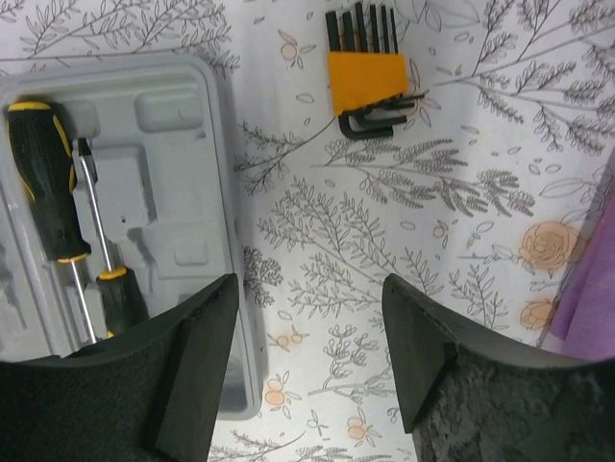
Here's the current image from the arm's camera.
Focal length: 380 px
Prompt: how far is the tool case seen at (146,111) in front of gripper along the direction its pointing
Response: 9.3 centimeters

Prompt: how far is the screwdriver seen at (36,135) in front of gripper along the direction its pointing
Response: 7.5 centimeters

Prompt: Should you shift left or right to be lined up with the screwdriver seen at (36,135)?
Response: left

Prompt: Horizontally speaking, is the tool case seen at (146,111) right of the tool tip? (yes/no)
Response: no

